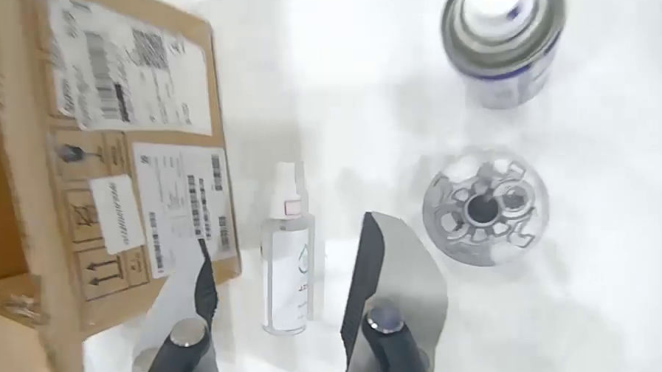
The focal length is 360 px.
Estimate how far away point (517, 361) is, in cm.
23.8
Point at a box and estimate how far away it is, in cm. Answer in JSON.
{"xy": [41, 162], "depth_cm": 19.9}
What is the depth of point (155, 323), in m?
0.094
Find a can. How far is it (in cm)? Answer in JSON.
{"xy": [503, 15], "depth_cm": 11.8}
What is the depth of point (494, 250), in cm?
17.9
